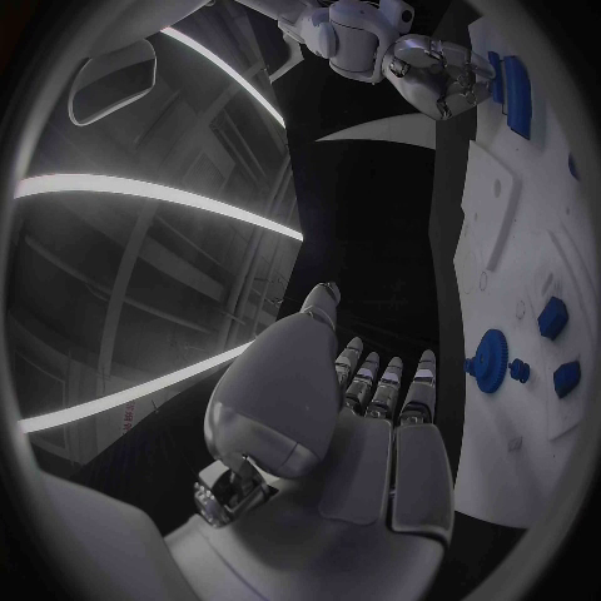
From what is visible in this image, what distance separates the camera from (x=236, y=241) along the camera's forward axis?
2294mm

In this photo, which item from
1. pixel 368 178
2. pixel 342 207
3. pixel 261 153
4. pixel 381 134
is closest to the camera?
pixel 381 134

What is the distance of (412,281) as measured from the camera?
1.092 m

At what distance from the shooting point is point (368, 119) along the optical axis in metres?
0.815

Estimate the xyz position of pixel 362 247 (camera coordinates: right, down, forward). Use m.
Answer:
(0.509, -0.375, 1.394)

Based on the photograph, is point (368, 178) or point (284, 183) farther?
point (284, 183)

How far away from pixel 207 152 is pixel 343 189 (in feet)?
5.174

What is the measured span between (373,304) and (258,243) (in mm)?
1594

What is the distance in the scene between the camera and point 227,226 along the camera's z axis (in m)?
2.132

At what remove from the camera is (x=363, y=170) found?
1043mm

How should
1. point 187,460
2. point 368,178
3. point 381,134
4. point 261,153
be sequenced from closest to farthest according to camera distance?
point 187,460 → point 381,134 → point 368,178 → point 261,153

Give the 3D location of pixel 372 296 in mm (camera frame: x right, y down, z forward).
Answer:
(505, -33, 1191)

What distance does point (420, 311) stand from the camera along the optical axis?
3.273 ft

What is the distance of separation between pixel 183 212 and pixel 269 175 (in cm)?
130.5

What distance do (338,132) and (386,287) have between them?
954 mm

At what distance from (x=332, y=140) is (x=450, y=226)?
1.043 m

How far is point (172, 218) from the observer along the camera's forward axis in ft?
4.939

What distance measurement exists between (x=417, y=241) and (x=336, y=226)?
0.703 m

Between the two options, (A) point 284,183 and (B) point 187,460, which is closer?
(B) point 187,460

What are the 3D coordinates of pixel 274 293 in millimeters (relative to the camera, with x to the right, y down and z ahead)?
(-519, -119, 3103)

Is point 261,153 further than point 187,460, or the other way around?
point 261,153

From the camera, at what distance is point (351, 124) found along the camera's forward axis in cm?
88.2

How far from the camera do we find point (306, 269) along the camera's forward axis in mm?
1561
